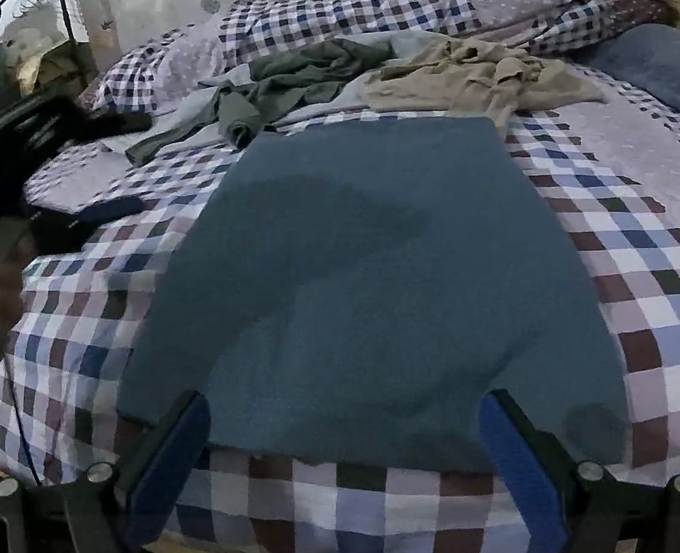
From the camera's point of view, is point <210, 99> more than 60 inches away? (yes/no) no
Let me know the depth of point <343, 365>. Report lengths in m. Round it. around 0.18 meters
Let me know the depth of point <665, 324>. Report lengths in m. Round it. around 0.15 meters
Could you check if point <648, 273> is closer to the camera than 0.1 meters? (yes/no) no
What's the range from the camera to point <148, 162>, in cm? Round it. around 54 centimeters
